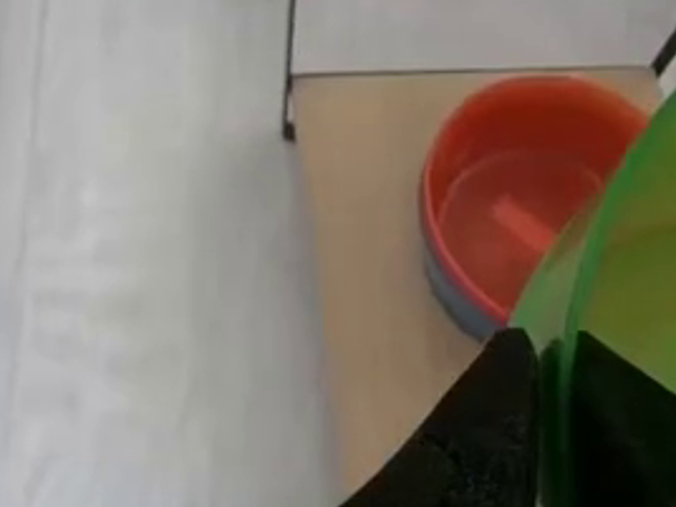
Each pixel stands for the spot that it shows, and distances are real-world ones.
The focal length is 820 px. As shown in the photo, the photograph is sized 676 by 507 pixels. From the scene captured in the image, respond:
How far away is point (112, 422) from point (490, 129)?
0.194m

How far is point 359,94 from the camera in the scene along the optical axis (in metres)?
0.373

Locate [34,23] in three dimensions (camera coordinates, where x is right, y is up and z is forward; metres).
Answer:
(-0.141, 0.109, 0.409)

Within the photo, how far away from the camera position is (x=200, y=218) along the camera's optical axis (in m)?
0.386

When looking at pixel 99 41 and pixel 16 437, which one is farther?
pixel 99 41

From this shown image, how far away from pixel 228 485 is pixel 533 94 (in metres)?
0.202

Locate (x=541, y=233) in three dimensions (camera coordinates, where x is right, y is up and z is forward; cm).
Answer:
(8.6, 0.8, 33.7)

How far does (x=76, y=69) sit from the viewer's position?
40.4cm

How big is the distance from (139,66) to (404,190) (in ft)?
0.481

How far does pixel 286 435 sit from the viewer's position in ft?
1.166

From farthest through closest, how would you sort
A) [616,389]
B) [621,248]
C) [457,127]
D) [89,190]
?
[89,190] → [457,127] → [621,248] → [616,389]

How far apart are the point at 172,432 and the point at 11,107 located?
16.5 centimetres

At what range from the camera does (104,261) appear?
0.373 m

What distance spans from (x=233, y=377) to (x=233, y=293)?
1.47 inches

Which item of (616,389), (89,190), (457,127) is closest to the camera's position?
(616,389)

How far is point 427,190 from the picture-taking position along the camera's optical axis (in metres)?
0.307

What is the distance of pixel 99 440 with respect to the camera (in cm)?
34.7

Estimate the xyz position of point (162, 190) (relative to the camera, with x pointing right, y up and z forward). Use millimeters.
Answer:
(-77, 29, 388)

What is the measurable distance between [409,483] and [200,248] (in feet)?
1.057

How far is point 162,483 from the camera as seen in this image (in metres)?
0.344

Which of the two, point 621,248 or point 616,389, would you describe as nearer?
point 616,389

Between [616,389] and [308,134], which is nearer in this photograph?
[616,389]

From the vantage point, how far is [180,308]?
0.370 meters
